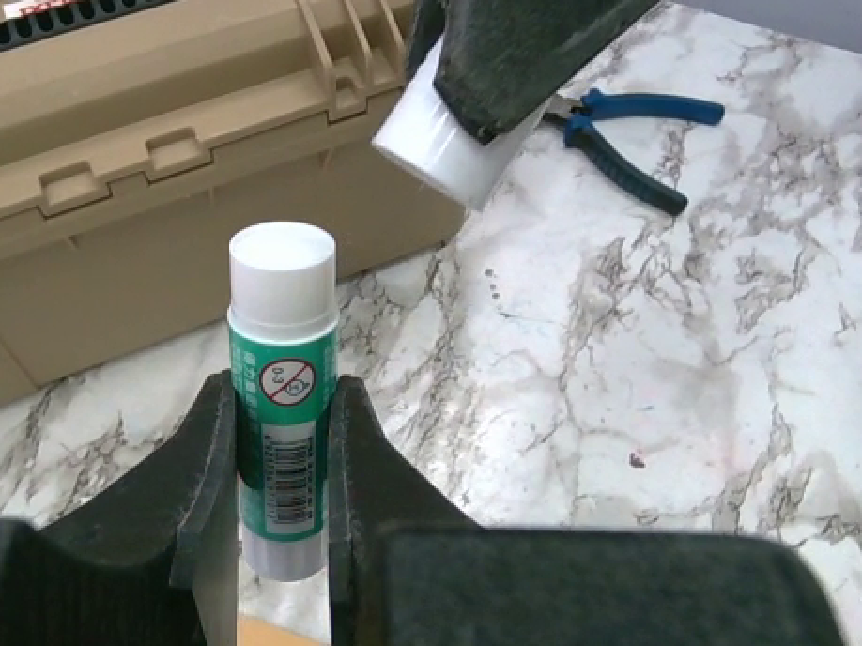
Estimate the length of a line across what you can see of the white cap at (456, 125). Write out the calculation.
Real span ≈ 1.8 cm
Endpoints: (405, 92), (510, 160)
Apparent span = √((510 − 405)² + (160 − 92)²) = 125 px
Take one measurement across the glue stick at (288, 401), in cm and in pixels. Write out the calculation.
Real span ≈ 1.6 cm
Endpoints: (239, 401), (329, 401)
Apparent span = 329 − 239 = 90 px
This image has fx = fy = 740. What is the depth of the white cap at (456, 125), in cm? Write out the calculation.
Distance = focal length × real span ÷ apparent span = 740 × 1.8 ÷ 125 = 10.7 cm
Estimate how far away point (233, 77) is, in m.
0.335
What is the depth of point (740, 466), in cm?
42.1
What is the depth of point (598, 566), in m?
0.032
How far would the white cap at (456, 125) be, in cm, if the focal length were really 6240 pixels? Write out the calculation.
Distance = focal length × real span ÷ apparent span = 6240 × 1.8 ÷ 125 = 89.9 cm
